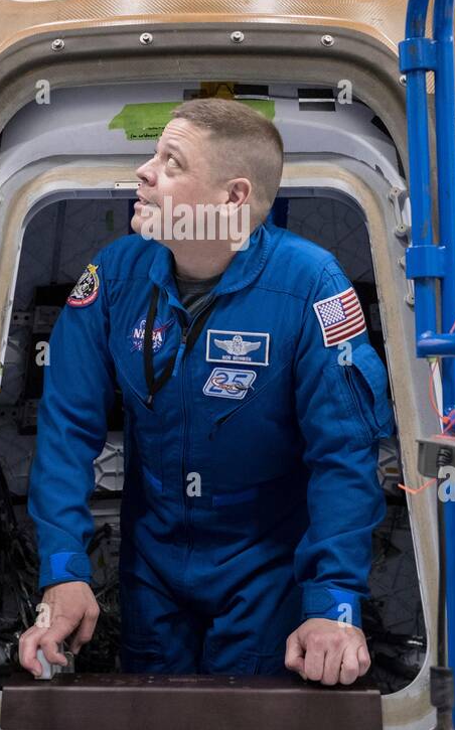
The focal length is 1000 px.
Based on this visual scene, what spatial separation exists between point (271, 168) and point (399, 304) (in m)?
0.44

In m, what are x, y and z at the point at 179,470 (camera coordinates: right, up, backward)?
(-0.12, -0.25, -2.43)

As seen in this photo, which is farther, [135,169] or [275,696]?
[135,169]

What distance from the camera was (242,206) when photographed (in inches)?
91.8

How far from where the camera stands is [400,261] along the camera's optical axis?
7.44ft

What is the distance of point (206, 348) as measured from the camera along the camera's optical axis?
92.7 inches

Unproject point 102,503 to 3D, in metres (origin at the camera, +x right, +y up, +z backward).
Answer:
(-0.47, -0.51, -3.80)

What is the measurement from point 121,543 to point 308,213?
2.16m

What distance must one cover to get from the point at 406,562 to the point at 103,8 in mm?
2320

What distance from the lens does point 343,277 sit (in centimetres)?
243

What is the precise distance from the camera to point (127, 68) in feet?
7.41

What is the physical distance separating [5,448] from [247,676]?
6.13 feet

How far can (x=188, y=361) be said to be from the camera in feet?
7.73

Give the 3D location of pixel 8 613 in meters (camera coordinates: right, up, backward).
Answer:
(-0.70, -0.78, -3.25)

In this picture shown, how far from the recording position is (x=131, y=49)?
88.2 inches

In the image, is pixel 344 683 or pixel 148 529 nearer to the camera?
pixel 344 683

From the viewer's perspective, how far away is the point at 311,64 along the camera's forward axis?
225cm

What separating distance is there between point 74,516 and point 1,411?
5.29 ft

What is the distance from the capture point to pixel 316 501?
2274 mm

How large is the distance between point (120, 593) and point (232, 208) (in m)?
1.01
